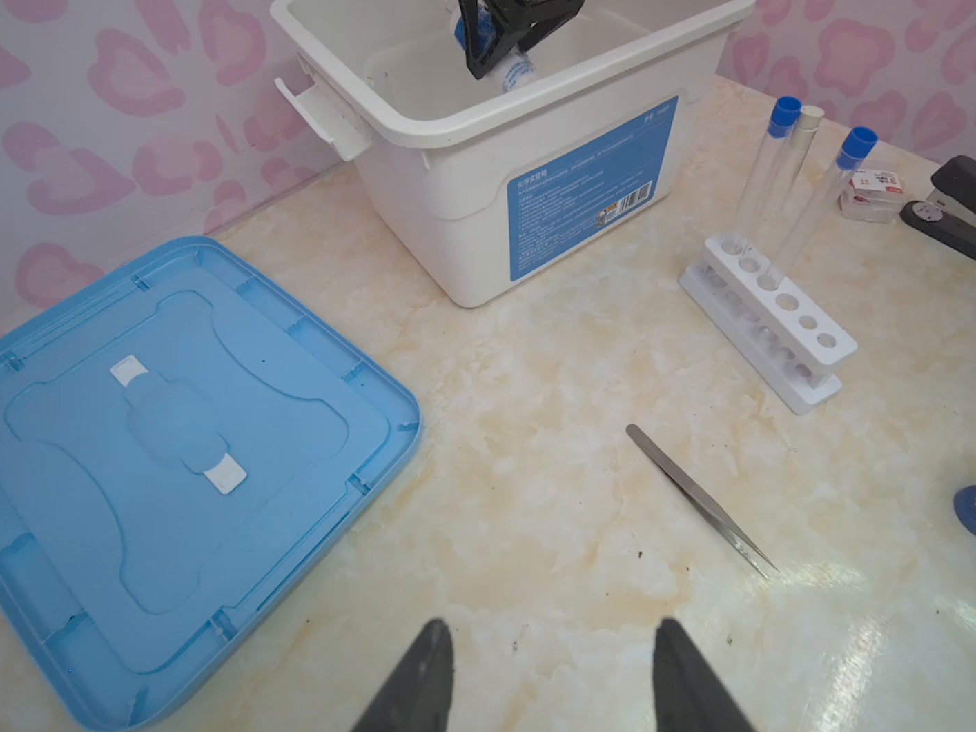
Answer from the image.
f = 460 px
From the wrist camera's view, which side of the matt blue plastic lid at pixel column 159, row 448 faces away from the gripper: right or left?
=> Left.
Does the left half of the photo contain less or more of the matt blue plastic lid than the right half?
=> More.
